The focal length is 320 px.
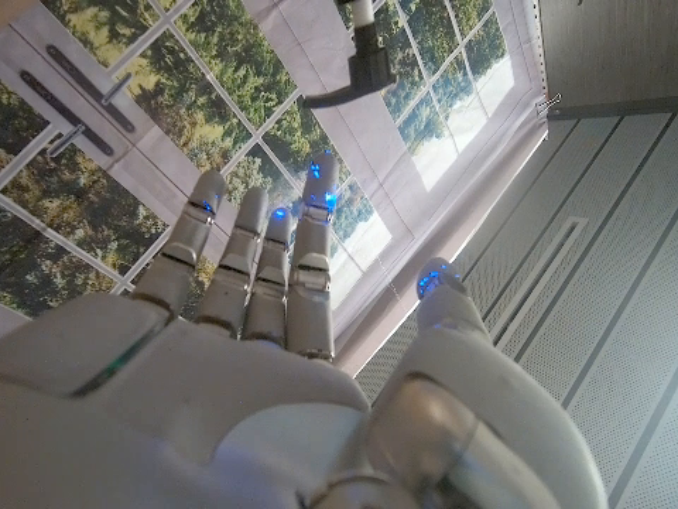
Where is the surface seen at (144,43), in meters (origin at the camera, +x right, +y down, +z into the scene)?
(-0.279, -0.279, 0.443)

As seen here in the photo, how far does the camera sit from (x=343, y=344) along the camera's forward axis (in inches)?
31.83

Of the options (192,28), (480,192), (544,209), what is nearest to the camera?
(192,28)

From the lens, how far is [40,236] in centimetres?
42.1

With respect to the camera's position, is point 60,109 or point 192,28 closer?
point 60,109

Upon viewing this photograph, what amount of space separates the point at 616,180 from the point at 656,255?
1.407 feet

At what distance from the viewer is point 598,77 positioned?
69.88 inches

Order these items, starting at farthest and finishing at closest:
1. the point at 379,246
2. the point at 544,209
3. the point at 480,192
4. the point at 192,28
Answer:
the point at 544,209
the point at 480,192
the point at 379,246
the point at 192,28

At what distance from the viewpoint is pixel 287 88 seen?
573mm

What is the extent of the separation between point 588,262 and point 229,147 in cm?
149.1

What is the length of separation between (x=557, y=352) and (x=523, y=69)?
3.019 feet

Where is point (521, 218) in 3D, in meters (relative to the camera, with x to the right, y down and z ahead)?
(0.932, -0.167, 1.704)

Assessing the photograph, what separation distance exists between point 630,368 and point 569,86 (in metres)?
1.493

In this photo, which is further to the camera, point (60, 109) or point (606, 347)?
point (606, 347)

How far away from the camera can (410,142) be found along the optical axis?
2.480 feet

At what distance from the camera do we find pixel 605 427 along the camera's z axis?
103.1 centimetres

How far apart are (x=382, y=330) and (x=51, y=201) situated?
2.318 feet

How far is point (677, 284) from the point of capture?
3.853ft

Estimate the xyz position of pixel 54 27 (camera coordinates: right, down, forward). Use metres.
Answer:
(-0.362, -0.266, 0.385)

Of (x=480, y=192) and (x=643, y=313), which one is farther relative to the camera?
(x=643, y=313)

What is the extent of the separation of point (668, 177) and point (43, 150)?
2044 mm

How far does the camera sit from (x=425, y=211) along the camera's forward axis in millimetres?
842

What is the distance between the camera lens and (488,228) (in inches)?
70.18
